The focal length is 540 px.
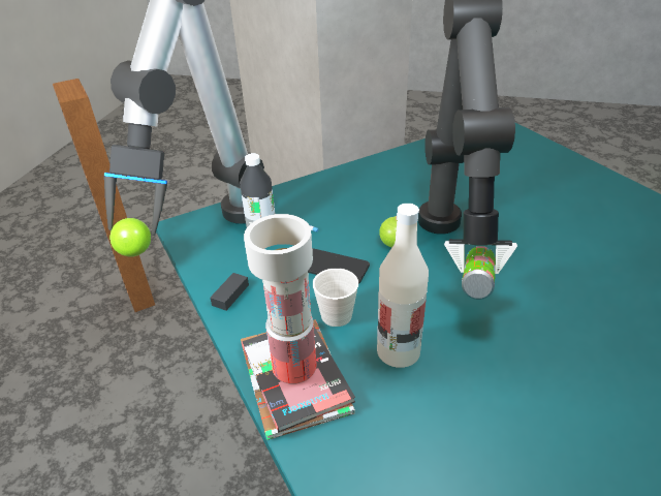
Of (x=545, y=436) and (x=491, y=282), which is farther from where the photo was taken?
(x=491, y=282)

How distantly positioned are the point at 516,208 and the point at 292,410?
2.502 ft

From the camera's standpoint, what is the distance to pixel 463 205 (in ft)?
4.304

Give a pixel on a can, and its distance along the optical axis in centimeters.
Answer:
(292, 354), 82.9 centimeters

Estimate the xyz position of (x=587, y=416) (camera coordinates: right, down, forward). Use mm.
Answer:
(396, 261, 842)

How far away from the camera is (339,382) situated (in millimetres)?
877

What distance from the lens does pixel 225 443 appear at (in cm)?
185.3

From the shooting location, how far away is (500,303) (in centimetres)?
104.4

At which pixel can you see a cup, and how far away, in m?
(336, 287), 1.030 m

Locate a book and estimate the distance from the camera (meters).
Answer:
(301, 396), 0.858 meters

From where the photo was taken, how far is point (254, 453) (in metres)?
1.822

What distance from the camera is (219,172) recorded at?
1227 mm

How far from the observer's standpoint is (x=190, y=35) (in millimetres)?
989

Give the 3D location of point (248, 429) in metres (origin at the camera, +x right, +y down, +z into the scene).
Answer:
(-0.291, 0.640, 1.895)

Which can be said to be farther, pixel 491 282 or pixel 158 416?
pixel 158 416

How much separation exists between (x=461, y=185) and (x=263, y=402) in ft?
2.597

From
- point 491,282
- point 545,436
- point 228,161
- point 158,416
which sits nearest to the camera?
point 545,436

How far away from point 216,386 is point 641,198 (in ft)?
5.032

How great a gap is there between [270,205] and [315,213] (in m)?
0.157

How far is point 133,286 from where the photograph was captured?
90.38 inches
